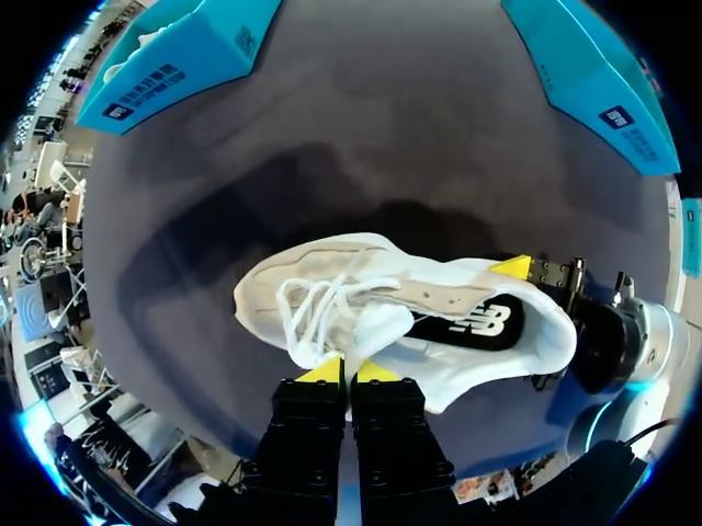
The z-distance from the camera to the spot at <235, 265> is 24 cm.
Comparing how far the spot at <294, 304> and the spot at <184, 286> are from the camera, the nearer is the spot at <294, 304>.
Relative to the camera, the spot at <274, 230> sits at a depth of 23 cm.
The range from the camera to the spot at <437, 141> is 20 cm.
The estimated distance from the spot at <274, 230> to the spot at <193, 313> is 17 cm.
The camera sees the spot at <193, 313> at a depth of 26 cm.
